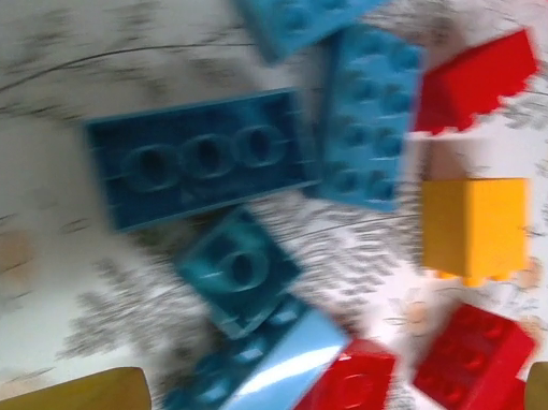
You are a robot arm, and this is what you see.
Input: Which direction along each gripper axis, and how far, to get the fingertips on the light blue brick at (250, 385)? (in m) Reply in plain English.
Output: In the gripper's own frame, the offset from the fingertips to the light blue brick at (250, 385) is 0.026 m to the left, 0.027 m down and 0.025 m forward.
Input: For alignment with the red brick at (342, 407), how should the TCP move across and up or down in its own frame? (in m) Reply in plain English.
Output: In the tool frame, pointing the fingers straight at the red brick at (342, 407) calls for a shift of 0.003 m to the right and 0.055 m down.
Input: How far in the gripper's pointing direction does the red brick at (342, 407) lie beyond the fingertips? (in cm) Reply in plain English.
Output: The forward distance from the fingertips along the gripper's pointing direction to the red brick at (342, 407) is 4.1 cm.
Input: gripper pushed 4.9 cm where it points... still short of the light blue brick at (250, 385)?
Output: no
